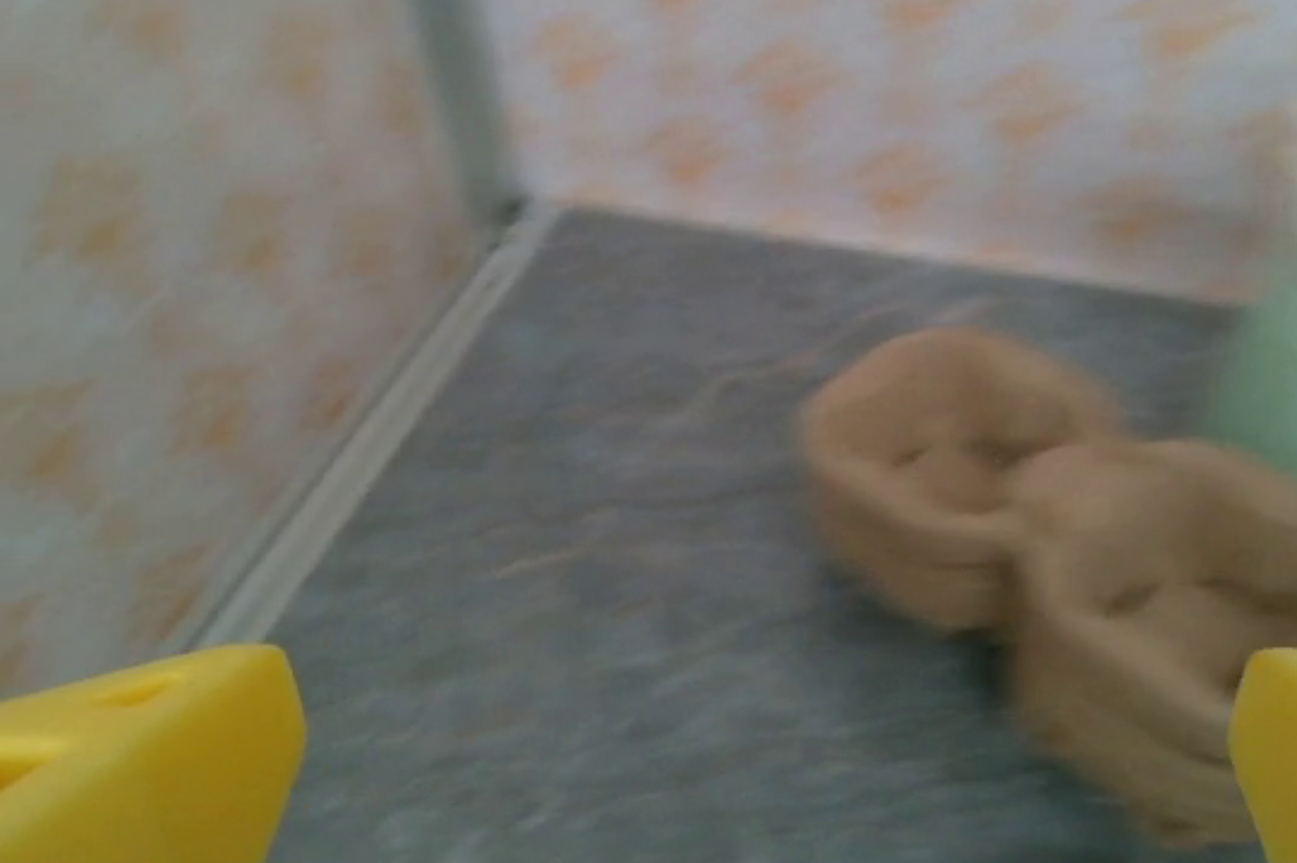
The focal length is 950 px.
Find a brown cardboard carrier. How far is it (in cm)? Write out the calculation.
Pixel: (917, 439)
Edge pixels: (865, 575), (1007, 341)
Size in pixels = sqrt((1007 - 865)^2 + (575 - 341)^2) = 274 px
Real size: about 11.7 cm
Depth = focal length * real size / size in pixels = 950 * 11.7 / 274 = 40.6 cm
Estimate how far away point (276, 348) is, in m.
0.518
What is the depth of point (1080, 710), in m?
0.310
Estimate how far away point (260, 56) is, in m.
0.471
